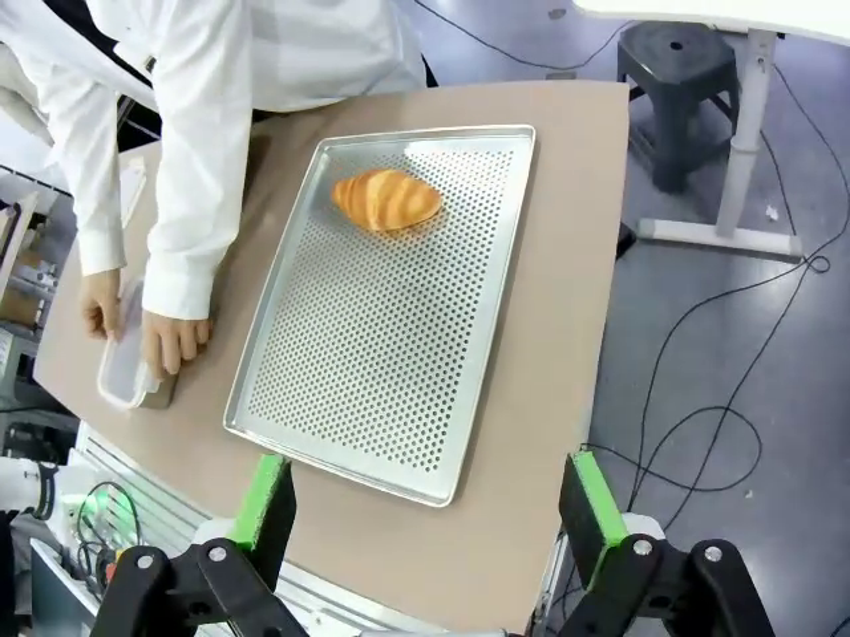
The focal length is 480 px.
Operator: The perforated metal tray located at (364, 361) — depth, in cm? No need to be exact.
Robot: 50 cm.
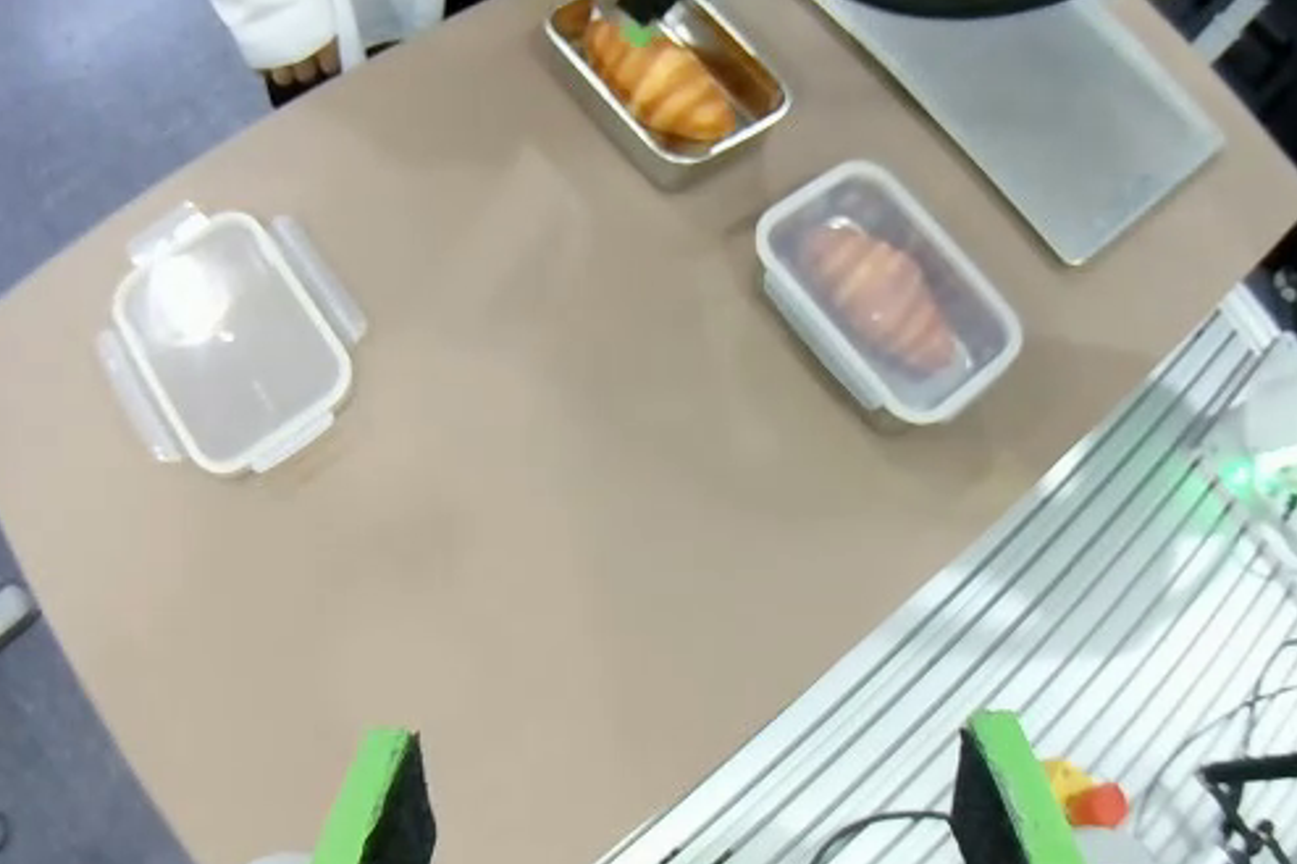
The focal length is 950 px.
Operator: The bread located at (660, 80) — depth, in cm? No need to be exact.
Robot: 69 cm.
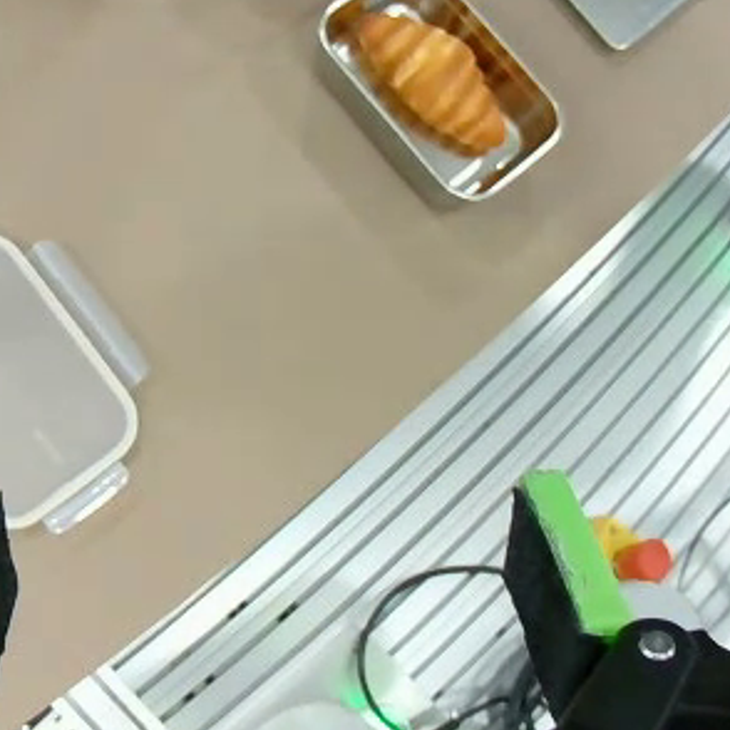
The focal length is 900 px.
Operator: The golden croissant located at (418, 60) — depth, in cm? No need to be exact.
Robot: 67 cm.
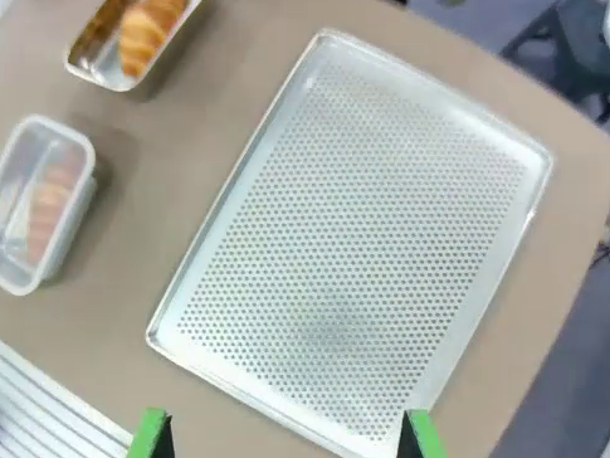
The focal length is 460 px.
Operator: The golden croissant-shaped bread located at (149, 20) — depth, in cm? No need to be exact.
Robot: 44 cm.
